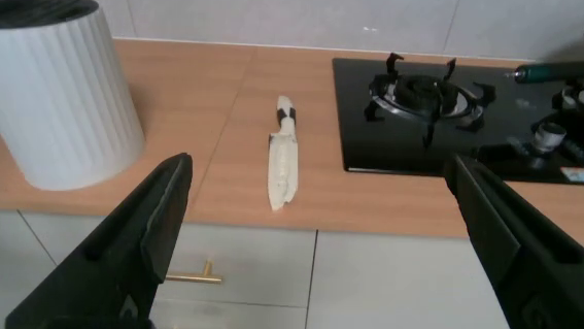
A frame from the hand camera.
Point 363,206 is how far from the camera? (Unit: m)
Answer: 0.451 m.
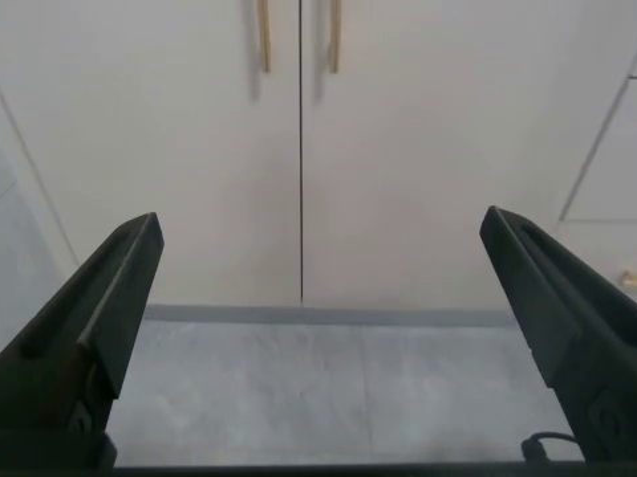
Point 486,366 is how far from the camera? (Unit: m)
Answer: 0.915 m.
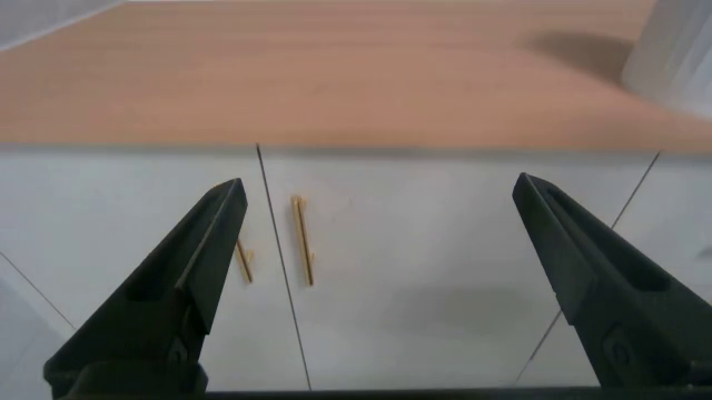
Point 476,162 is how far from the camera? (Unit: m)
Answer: 0.375 m.
